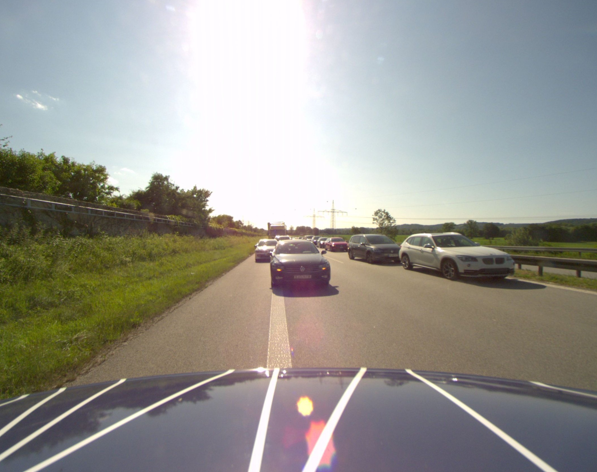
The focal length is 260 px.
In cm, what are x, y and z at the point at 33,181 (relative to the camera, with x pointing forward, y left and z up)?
(808, 913, 187)

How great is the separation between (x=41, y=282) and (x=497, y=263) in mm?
12483

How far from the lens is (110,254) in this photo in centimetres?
955

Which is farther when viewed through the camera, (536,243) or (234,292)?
(536,243)

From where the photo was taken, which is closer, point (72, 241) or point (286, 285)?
point (286, 285)

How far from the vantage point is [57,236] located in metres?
8.27

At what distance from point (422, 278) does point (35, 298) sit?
37.1 feet

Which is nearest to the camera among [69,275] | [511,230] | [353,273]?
[69,275]

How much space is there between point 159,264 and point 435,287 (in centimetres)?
1144

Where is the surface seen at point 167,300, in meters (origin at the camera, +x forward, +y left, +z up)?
(6.29, 3.38, -1.66)

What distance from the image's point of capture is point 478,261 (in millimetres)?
8090

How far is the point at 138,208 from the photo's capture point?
54.2 feet

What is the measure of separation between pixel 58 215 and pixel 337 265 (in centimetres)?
1241

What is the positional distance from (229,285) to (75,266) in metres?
4.78

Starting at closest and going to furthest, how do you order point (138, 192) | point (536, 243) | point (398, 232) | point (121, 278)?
point (121, 278), point (138, 192), point (536, 243), point (398, 232)

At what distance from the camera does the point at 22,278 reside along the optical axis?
568 cm

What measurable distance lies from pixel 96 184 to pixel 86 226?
11.3 feet

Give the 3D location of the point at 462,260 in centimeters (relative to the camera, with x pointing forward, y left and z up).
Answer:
(834, -498, -75)

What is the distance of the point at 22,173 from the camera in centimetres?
786

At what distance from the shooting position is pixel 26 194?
7.87m

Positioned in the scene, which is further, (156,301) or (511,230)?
(511,230)

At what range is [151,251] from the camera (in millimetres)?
12286

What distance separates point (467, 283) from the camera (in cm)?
879
